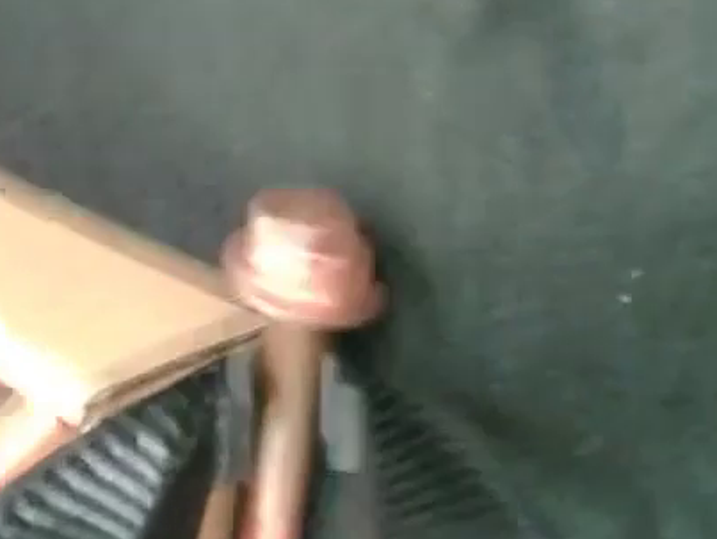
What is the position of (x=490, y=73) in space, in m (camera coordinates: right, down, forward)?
(0.020, -0.030, 0.126)

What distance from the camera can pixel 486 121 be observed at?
12.8 cm

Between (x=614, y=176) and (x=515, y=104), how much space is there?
0.71 inches

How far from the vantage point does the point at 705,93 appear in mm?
114

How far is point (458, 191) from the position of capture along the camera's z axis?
13.4cm

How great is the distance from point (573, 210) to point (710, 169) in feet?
0.063

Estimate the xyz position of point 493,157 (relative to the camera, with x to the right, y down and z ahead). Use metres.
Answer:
(0.021, -0.018, 0.130)

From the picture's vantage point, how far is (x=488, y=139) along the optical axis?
0.129 m

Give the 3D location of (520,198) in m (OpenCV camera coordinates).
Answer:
(0.025, -0.011, 0.130)

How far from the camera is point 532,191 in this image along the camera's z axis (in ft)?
0.422

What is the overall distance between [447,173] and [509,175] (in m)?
0.010

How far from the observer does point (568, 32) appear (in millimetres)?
119

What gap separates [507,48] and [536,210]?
0.083ft

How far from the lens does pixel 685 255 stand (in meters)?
0.122

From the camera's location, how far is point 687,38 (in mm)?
113

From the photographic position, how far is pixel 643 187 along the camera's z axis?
0.398 feet
